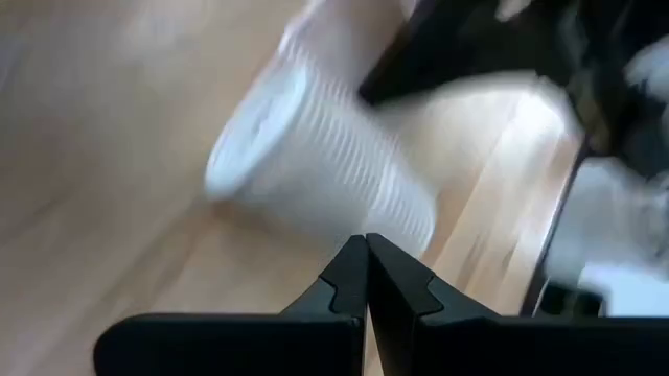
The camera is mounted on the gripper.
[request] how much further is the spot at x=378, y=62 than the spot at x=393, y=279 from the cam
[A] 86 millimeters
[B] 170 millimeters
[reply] A
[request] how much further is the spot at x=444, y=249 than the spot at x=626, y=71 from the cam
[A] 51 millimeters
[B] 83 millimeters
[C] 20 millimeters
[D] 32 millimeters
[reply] B
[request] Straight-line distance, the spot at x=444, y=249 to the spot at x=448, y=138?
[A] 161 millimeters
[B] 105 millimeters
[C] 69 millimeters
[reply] C
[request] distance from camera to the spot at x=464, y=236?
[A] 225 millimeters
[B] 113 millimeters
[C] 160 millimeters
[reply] A
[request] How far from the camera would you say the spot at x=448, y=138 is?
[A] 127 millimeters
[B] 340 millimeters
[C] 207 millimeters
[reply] C
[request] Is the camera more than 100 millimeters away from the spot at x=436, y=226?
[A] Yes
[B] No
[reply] A
